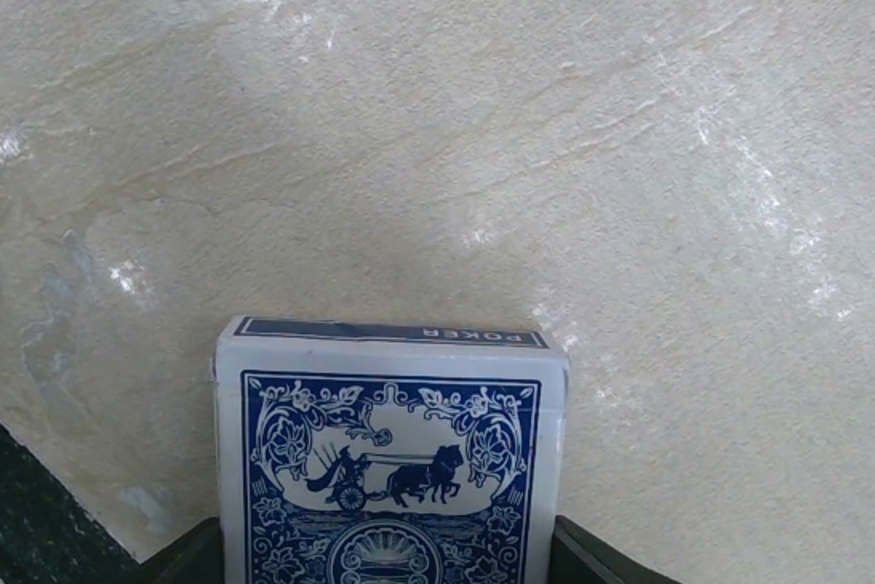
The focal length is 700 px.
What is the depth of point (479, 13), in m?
0.131
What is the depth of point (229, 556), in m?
0.127
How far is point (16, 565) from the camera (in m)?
0.158
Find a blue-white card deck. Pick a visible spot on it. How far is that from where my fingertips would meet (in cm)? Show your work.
Where the fingertips would meet: at (388, 527), depth ≈ 14.6 cm
Blue-white card deck: at (389, 423), depth ≈ 12.0 cm
Forward = object depth - fingertip depth = 12.0 - 14.6 = -2.6 cm
Right of the fingertips ≈ 0.1 cm
Down from the fingertips ≈ -2.4 cm
Straight-line distance = sqrt(forward^2 + right^2 + down^2) = sqrt((-2.6)^2 + 0.1^2 + (-2.4)^2) = 3.5 cm
